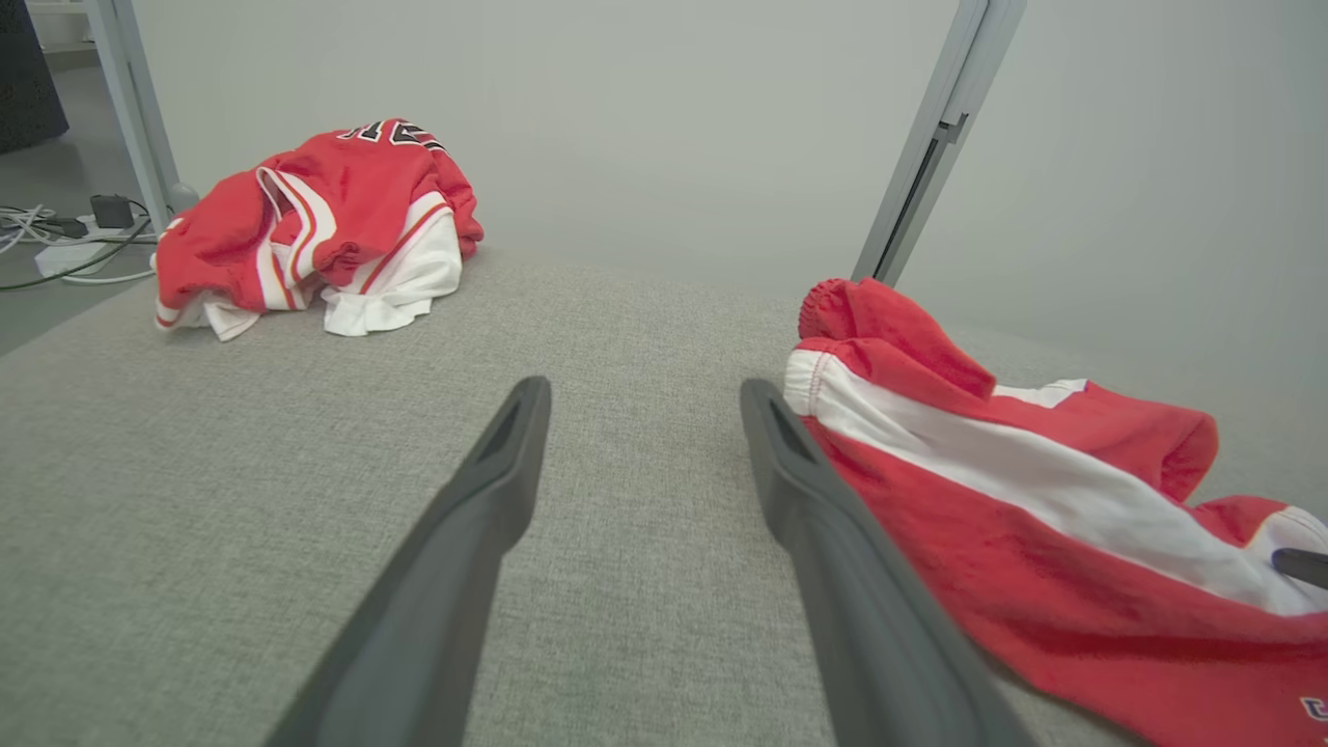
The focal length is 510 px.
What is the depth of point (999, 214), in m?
0.64
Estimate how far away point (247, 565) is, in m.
0.16
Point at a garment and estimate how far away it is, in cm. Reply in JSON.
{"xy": [343, 219], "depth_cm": 30.3}
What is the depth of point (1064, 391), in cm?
26.7
